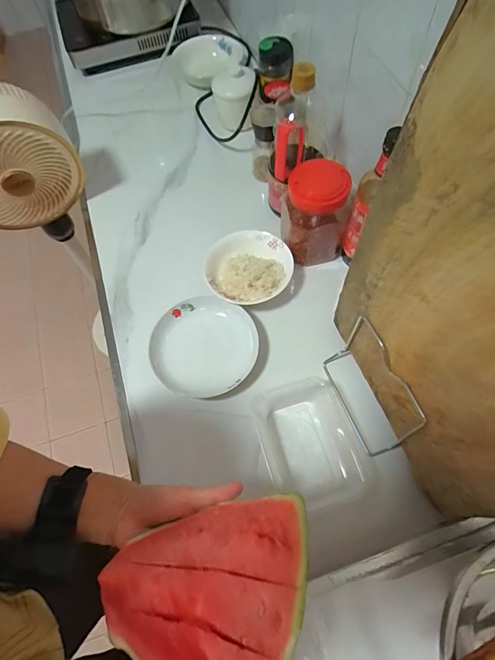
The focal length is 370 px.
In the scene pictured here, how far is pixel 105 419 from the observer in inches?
51.08

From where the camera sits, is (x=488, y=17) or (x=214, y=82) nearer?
(x=488, y=17)

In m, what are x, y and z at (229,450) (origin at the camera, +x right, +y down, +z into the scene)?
(-0.026, 0.179, 0.546)

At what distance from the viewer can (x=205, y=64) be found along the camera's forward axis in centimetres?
92.0

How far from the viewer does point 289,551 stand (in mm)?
302

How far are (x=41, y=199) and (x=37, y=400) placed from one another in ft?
2.874

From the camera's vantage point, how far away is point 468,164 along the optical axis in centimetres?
24.7

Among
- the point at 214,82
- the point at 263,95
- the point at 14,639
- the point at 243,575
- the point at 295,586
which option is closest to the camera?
the point at 243,575

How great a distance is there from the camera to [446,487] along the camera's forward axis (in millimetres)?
429

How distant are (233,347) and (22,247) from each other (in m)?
1.570

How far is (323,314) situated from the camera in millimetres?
616

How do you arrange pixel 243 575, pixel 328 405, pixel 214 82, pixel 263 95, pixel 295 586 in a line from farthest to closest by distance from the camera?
pixel 214 82
pixel 263 95
pixel 328 405
pixel 295 586
pixel 243 575

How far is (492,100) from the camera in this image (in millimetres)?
214

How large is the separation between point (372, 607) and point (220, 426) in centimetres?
28.3

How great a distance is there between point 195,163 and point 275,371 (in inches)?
19.09

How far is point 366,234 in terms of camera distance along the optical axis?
408 millimetres

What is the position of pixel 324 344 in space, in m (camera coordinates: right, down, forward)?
(0.126, 0.023, 0.603)

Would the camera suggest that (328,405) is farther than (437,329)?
Yes

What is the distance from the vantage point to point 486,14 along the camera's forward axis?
20.1 centimetres

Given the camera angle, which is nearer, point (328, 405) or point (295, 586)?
point (295, 586)

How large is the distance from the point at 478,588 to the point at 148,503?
363 mm

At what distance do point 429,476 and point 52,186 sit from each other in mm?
797

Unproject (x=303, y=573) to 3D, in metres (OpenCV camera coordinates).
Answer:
(0.046, 0.203, 0.307)
